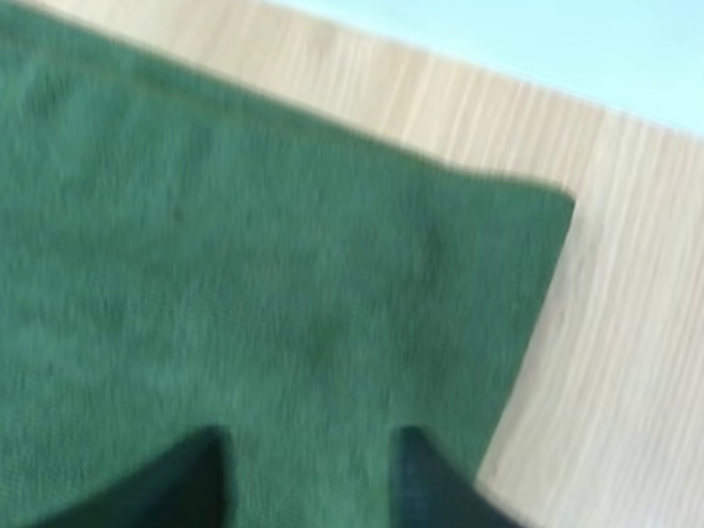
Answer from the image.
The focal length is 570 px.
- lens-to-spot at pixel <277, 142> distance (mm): 251
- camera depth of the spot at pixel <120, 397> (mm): 225
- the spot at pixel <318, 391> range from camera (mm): 218
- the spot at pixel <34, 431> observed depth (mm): 224
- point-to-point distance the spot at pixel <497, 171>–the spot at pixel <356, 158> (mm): 60
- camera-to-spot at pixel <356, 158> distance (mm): 246
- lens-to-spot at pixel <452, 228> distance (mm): 232
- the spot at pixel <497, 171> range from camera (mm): 239
